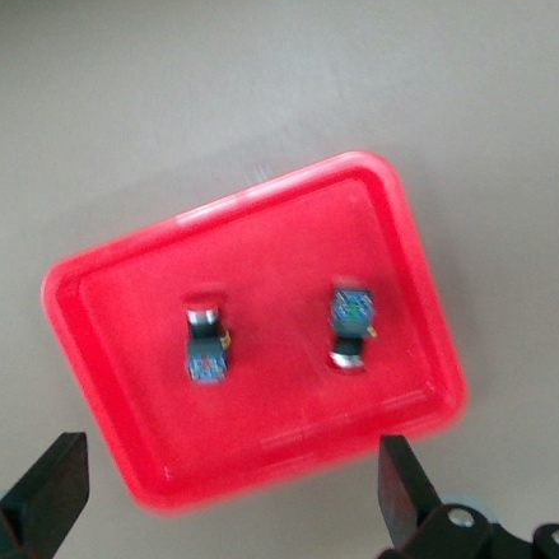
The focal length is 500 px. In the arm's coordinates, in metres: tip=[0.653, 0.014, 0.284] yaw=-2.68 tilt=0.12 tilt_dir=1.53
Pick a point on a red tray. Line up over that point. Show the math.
Red tray: pixel (269, 247)
Spot straight below the gripper: (273, 264)
Offset right in the picture ≈ -0.003 m
Offset up in the picture ≈ 0.016 m
Picture right, in the arm's axes = (cos(yaw), sin(yaw)) = (cos(-2.68), sin(-2.68)) = (-0.895, -0.445)
Picture up, in the arm's axes = (-sin(yaw), cos(yaw)) = (0.445, -0.895)
Move = offset right · picture right + offset up · picture up = -0.003 · (-0.895, -0.445) + 0.016 · (0.445, -0.895) = (0.010, -0.013) m
Target = tip + move = (0.653, 0.014) + (0.010, -0.013) = (0.663, 0.001) m
Length of the move = √(0.010² + (-0.013)²) = 0.016 m
Lined up to begin with (within 0.02 m)? 0.016 < 0.02, so yes
